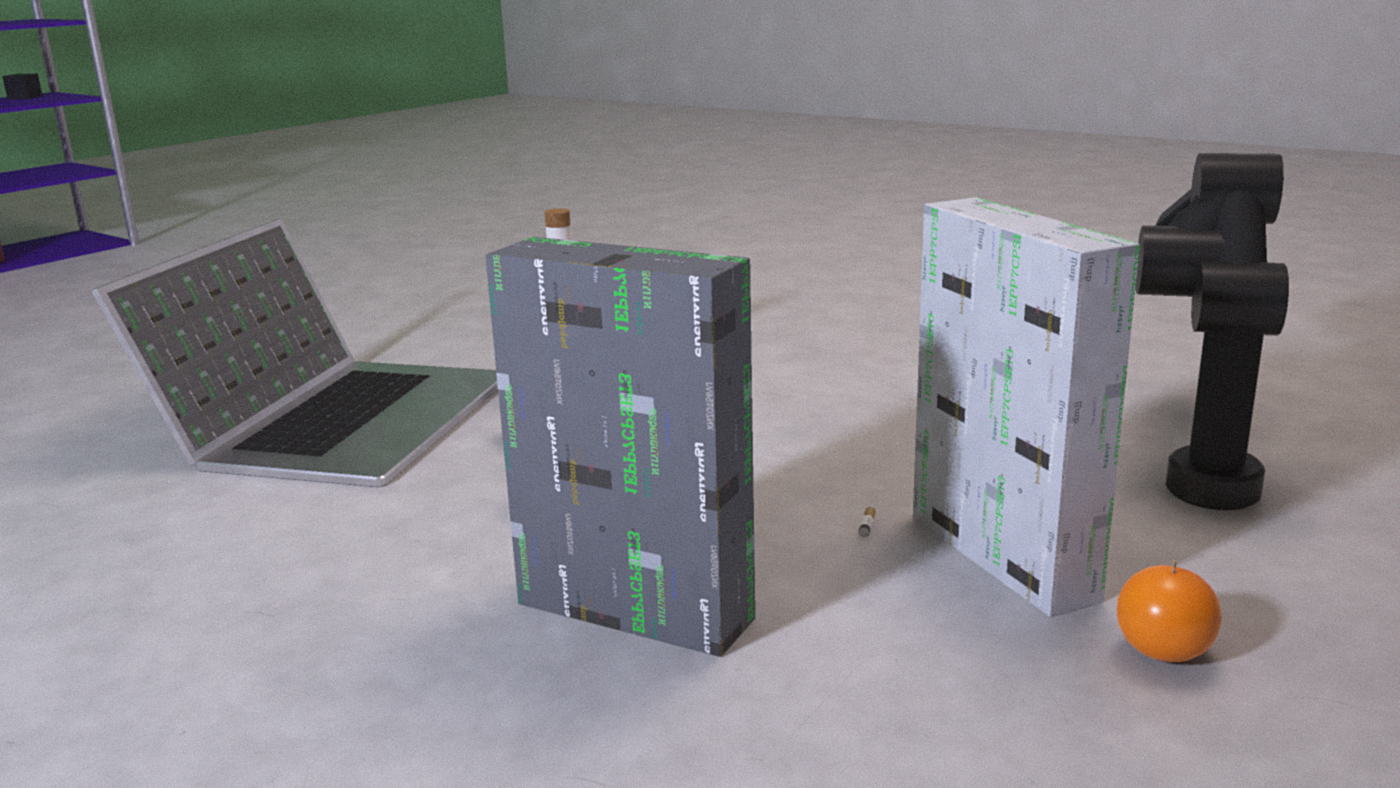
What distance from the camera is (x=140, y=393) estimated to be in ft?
5.088

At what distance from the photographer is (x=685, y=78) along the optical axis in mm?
4090

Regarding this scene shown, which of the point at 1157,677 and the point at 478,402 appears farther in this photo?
the point at 478,402

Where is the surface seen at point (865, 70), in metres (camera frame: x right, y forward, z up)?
(0.506, 3.667, 0.988)

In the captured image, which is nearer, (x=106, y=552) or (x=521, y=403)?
(x=521, y=403)

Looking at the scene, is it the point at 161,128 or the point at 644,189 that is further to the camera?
the point at 161,128

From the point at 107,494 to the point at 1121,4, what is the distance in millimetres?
2804

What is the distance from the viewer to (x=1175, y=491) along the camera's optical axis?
1174 millimetres

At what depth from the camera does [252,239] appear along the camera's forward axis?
4.923 ft

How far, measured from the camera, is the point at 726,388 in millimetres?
878

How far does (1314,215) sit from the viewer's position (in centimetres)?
229.9

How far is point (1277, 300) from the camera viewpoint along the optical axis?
3.542ft

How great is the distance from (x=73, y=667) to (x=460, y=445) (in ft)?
1.606

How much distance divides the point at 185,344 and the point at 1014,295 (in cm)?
91.5

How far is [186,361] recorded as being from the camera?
52.68 inches

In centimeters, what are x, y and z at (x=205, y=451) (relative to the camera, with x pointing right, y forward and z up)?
(-54.5, 132.3, -6.3)

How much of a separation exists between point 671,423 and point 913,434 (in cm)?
53.0
